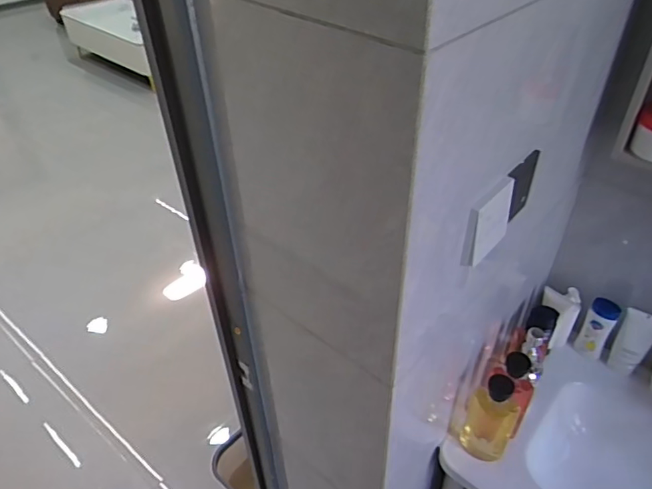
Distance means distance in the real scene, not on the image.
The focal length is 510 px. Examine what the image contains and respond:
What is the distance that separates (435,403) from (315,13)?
2.753ft

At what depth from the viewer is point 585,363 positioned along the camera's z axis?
3.891 feet

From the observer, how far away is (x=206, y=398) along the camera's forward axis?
2.63 meters

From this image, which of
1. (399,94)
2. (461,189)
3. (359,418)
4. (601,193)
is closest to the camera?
(399,94)

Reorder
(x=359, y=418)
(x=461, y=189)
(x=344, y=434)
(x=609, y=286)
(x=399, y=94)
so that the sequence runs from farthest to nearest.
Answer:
(x=609, y=286)
(x=344, y=434)
(x=359, y=418)
(x=461, y=189)
(x=399, y=94)

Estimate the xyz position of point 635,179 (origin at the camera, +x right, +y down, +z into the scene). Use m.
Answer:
(0.625, -0.131, 0.986)

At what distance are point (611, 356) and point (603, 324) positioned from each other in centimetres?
10.0

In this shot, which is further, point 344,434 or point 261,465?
point 261,465

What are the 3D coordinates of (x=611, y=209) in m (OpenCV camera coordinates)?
(0.619, -0.076, 1.060)

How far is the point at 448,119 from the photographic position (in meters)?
0.42

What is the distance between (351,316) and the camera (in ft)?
2.02

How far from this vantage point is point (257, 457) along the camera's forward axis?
1136 millimetres

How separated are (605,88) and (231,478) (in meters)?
1.61

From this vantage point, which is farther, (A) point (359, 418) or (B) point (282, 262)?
(A) point (359, 418)

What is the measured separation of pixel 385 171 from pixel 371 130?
0.121ft

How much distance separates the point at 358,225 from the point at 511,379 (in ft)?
1.83

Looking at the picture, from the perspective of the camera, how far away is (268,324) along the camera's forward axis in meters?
0.77

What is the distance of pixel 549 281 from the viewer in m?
1.16

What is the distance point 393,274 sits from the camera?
505 mm

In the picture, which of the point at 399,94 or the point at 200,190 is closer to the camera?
the point at 399,94

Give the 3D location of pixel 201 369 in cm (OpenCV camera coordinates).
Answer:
(-63.8, 64.4, 269.0)

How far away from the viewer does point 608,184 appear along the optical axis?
3.350 feet

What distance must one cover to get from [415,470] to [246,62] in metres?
0.84
